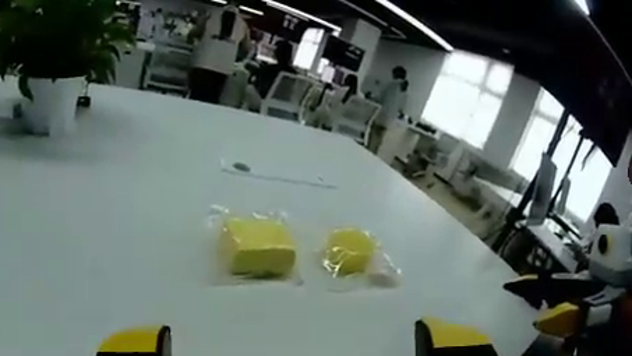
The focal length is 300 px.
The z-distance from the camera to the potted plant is 39.9 centimeters.
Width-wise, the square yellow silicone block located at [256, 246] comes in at 9.8 centimeters.
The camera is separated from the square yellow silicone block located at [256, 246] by 35.8 centimeters.
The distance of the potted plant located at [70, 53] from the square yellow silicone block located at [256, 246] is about 50.6 centimeters.
